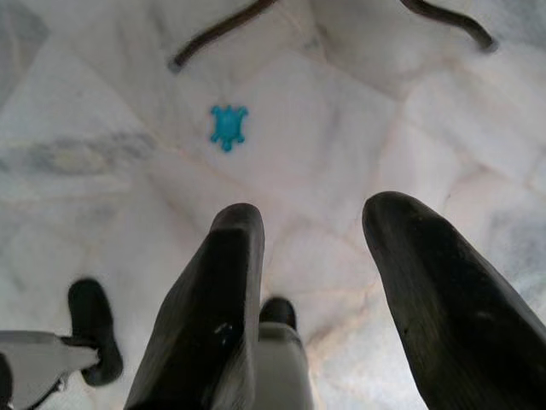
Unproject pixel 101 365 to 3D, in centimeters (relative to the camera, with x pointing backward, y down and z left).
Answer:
(-60.8, 28.8, 30.9)

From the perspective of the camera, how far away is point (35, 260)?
0.658 meters

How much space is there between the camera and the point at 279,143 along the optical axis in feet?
2.173

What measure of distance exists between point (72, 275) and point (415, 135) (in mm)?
711

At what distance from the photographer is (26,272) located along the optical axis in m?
0.657

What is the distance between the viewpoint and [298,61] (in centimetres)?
67.6

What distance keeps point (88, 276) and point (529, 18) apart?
999mm

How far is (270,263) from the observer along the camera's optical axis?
2.112 feet

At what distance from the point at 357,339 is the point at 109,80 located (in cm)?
69.9

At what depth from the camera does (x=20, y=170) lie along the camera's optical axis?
0.675 m

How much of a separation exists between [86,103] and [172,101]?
0.178 meters

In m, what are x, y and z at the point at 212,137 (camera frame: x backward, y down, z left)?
(-0.665, -0.128, 0.120)

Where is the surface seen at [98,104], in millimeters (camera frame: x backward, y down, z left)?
(-682, -200, 353)

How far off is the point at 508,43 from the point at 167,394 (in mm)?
838

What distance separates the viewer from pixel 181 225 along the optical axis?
654 millimetres

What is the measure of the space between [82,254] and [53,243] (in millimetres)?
62

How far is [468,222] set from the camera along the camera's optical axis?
25.23 inches

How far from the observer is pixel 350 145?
2.162 ft
